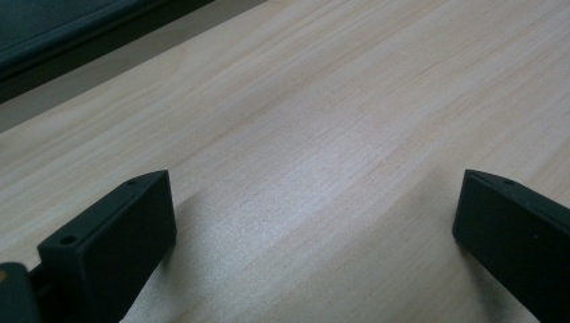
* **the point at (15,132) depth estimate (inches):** 5.0
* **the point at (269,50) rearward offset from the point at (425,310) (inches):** 1.8
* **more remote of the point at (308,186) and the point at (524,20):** point at (524,20)
